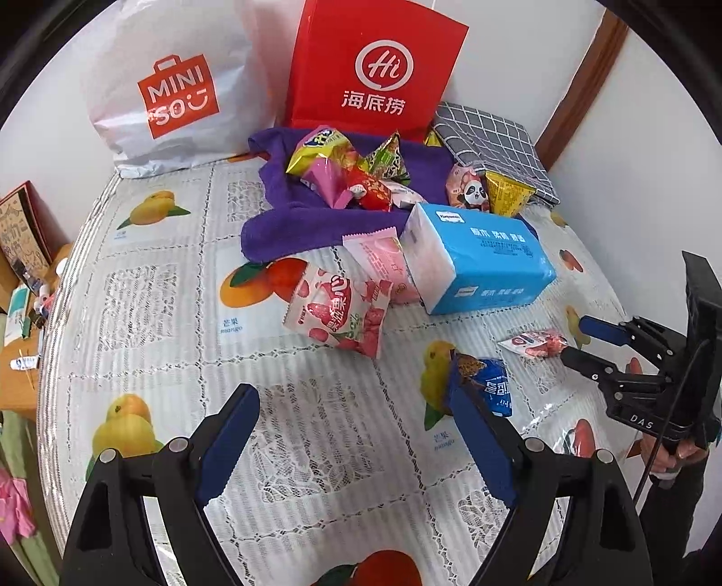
What's the red-and-white lychee snack packet at 342,312's width? 0.069m.
If you measured from the camera, would the purple towel at 299,222 or the red paper bag at 344,84 be closer? The purple towel.
How far back from the lens is the blue tissue pack at 467,259? 0.205m.
Out of the pale pink packet at 377,251 and the red-and-white lychee snack packet at 342,312, which one is the farther away? The pale pink packet.
